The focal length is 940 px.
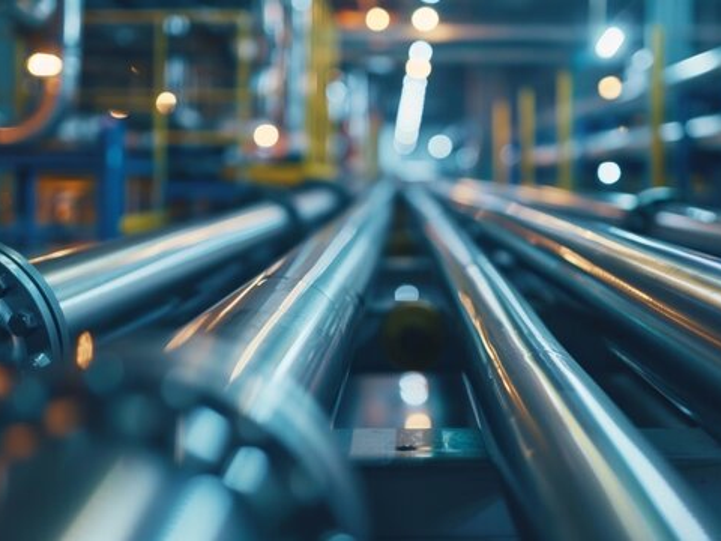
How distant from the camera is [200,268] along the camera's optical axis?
1859mm

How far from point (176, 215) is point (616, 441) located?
6202 mm

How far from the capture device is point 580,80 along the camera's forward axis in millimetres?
12960

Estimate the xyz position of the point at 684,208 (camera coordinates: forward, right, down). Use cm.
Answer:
(226, 79, -15)

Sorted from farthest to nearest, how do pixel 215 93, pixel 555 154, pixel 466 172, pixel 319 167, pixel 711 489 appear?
1. pixel 466 172
2. pixel 555 154
3. pixel 215 93
4. pixel 319 167
5. pixel 711 489

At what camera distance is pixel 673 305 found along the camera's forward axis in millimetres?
1052

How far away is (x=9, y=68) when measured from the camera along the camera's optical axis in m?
7.99

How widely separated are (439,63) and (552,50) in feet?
6.14

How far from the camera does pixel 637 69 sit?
8780 millimetres

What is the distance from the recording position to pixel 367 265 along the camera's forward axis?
192 centimetres

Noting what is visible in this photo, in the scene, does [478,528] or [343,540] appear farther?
[478,528]

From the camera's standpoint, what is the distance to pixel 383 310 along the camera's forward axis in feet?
6.59

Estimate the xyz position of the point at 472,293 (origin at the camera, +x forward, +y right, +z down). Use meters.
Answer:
(1.46, 0.17, 0.04)

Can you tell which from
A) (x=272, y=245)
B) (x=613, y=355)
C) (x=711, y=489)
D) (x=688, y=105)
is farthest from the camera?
(x=688, y=105)

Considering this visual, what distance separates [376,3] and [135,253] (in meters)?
11.7

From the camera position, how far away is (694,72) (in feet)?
13.7

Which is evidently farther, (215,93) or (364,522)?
(215,93)

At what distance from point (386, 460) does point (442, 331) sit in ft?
2.52

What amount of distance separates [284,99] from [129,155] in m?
1.13

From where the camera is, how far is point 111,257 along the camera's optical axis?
4.74ft

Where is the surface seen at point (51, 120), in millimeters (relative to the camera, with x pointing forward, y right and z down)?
(3566, -1150, -557)

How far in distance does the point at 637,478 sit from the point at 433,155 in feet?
108

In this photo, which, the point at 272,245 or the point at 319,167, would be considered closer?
the point at 272,245
